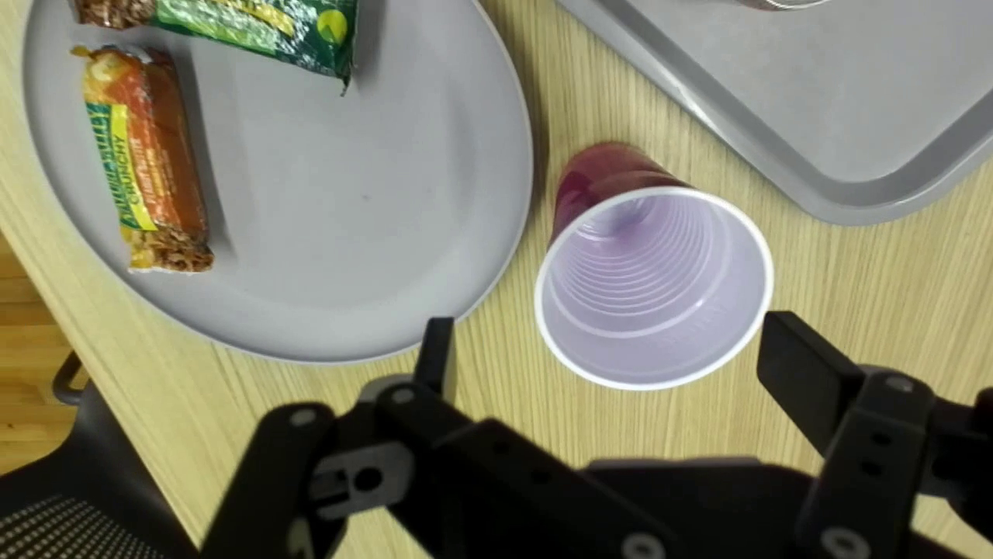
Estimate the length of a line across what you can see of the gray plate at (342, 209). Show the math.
Physical size ≈ 26.2 cm
Edge pixels: (49, 182), (531, 182)
Size in the image = 531 − 49 = 482 px
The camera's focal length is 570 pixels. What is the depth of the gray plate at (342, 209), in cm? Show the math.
Depth = focal length × physical size ÷ size in the image = 570 × 26.2 ÷ 482 = 31.0 cm
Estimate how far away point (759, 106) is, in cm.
29.6
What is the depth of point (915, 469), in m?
0.09
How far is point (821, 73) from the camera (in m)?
0.29
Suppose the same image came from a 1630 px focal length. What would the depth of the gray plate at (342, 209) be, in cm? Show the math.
Depth = focal length × physical size ÷ size in the image = 1630 × 26.2 ÷ 482 = 88.6 cm
